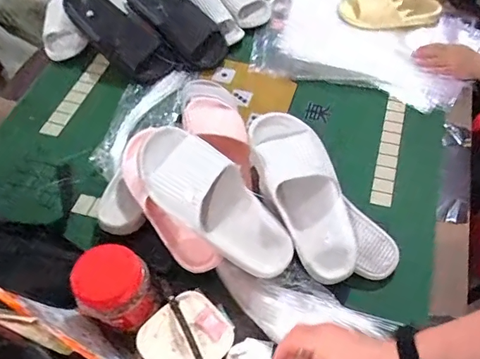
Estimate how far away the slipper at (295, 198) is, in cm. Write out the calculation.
Edge pixels: (272, 111), (335, 283)
Physical size across the view ≈ 28.9 cm
Size in pixels = √((335 - 272)² + (283 - 111)²) = 183 px
Focal length ≈ 440 px
Distance = focal length × physical size / size in pixels = 440 × 28.9 / 183 = 69.5 cm
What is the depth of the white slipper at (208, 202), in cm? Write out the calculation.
Edge pixels: (145, 145), (292, 259)
Physical size across the view ≈ 27.9 cm
Size in pixels = √((292 - 145)² + (259 - 145)²) = 186 px
Distance = focal length × physical size / size in pixels = 440 × 27.9 / 186 = 66.0 cm
